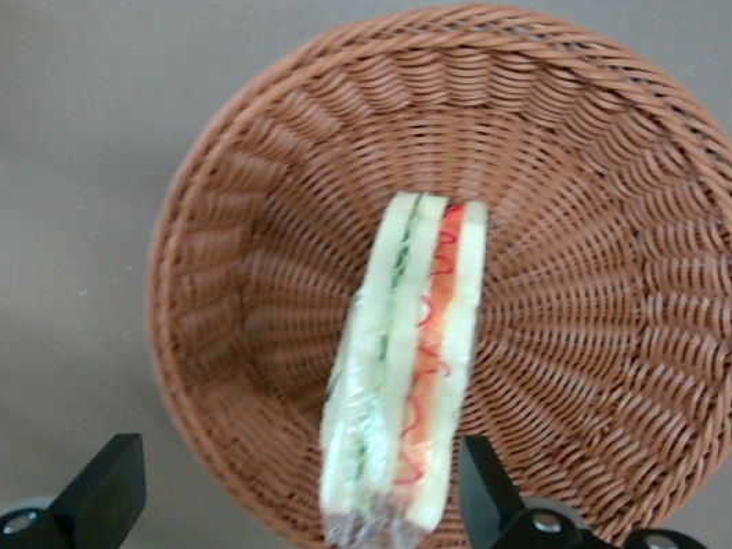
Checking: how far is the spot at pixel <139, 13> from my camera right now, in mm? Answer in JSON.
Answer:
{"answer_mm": 283}
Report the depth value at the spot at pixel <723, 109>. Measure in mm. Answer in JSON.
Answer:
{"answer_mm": 274}
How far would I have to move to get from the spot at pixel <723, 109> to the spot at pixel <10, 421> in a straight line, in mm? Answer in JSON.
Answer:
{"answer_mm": 466}
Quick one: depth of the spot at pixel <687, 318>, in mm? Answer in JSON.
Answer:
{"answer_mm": 268}
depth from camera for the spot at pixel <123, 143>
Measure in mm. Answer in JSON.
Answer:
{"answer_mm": 301}
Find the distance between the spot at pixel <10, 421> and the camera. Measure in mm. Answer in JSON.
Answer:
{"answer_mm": 355}
